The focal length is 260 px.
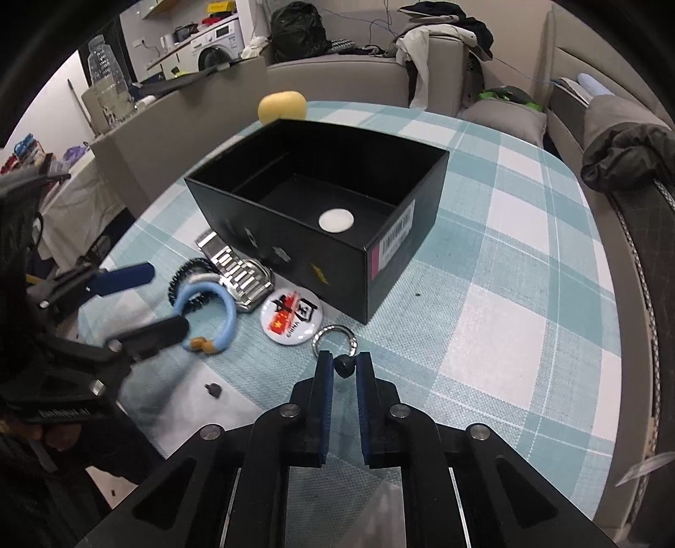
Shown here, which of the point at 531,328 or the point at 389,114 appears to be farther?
the point at 389,114

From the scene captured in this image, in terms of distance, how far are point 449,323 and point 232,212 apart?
16.3cm

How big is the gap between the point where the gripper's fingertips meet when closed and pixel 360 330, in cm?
4.1

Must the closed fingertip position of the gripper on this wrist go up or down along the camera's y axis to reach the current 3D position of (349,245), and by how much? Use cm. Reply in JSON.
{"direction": "up", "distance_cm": 5.7}

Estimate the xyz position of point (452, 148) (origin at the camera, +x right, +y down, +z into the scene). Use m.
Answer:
(0.146, -0.196, 0.293)

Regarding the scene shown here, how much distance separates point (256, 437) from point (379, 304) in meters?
0.124

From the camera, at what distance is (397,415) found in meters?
0.072

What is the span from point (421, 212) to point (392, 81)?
124.2 cm

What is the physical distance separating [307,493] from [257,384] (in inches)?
2.97

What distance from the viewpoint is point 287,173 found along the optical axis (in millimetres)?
258

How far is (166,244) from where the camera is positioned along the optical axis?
234 millimetres

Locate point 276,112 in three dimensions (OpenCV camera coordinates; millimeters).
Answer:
(-99, -257, 298)

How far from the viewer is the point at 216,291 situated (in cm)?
17.0

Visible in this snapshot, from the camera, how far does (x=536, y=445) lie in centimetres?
11.1

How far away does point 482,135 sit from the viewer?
324 mm

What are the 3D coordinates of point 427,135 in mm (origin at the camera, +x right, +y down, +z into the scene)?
(119, -228, 316)

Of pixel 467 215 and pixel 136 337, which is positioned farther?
pixel 467 215

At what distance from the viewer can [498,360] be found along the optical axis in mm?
147

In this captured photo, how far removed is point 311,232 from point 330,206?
12.2 centimetres

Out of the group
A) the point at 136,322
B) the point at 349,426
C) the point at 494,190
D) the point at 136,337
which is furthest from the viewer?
the point at 494,190

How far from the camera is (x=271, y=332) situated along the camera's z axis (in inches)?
6.45

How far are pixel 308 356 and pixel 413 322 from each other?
72 mm

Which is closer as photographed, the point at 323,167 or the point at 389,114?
the point at 323,167

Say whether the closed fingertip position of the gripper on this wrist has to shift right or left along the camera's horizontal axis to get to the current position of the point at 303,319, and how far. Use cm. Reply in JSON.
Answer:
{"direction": "left", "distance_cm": 2.8}

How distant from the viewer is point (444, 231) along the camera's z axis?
209mm

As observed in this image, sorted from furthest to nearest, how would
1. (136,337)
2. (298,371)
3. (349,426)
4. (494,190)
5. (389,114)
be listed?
(389,114)
(494,190)
(298,371)
(349,426)
(136,337)

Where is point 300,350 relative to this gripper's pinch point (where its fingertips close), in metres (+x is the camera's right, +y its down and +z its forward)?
(-0.030, 0.001, 0.033)
